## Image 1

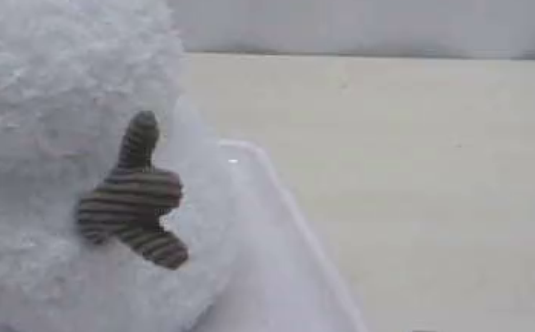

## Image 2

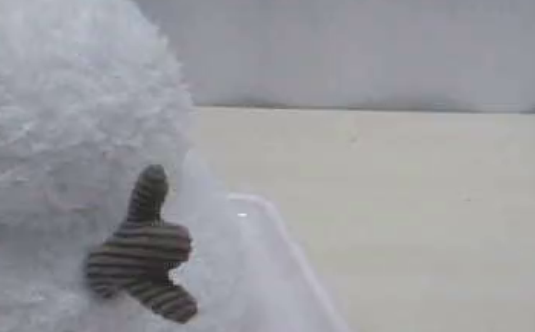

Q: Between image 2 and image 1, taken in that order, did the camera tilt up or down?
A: down
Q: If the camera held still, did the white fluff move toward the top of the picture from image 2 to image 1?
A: yes
